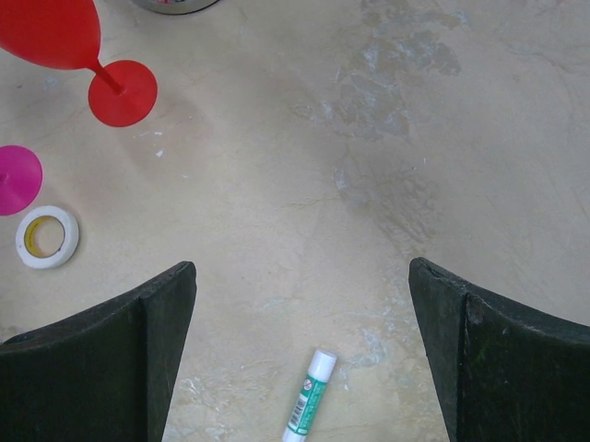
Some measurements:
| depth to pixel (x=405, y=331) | 33 centimetres |
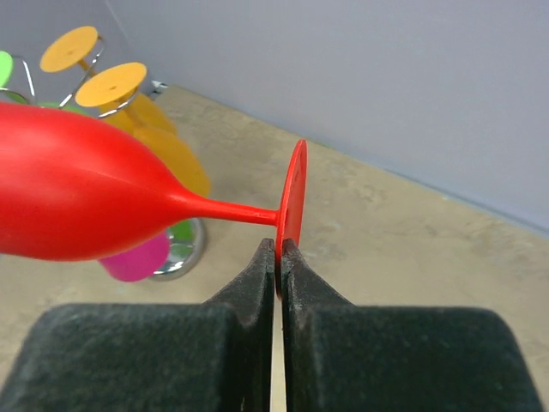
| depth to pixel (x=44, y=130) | 14 centimetres |
